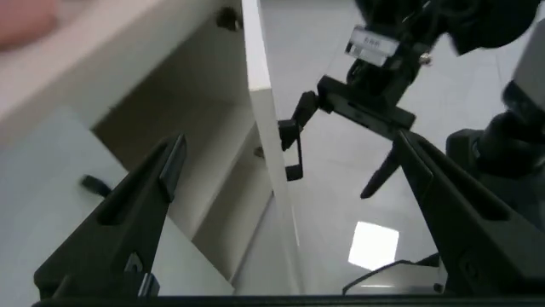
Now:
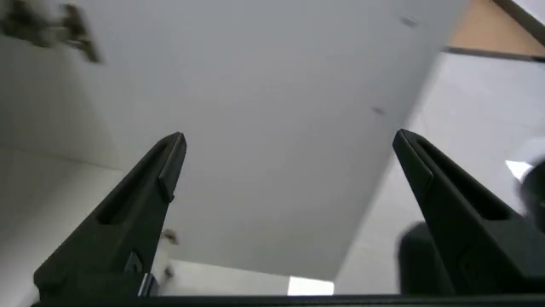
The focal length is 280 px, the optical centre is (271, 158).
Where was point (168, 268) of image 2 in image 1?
[276, 192]
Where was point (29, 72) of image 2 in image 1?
[223, 57]
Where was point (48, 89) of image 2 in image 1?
[231, 66]
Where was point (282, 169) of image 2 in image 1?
hidden
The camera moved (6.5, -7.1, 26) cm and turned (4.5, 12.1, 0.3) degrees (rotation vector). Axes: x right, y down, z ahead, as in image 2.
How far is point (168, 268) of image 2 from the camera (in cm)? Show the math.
Match in image 1: (276, 192)
Lens distortion: small
Without the rotation = (276, 192) rotated by (-4.5, -12.1, -0.3) degrees = (216, 216)
Shift in y = 216 - 268 = -52 px
Pixels from centre = 216 - 158 = 58 px
Depth = (focal length * move down - pixels from centre * move ahead) / shift = (280 * (-7.1) - 58 * 26) / (-52) = (-1988 - 1508) / (-52) = -3496 / (-52) = 67.2 cm
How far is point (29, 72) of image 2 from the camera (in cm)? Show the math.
Match in image 1: (223, 57)
Lens distortion: small
Without the rotation = (223, 57) rotated by (-4.5, -12.1, -0.3) degrees = (160, 76)
Shift in x = 160 - 29 = 131 px
Pixels from centre = 160 - 271 = -111 px
Depth = (focal length * move right - pixels from centre * move ahead) / shift = (280 * 6.5 - (-111) * 26) / 131 = (1820 - (-2886)) / 131 = 4706 / 131 = 35.9 cm
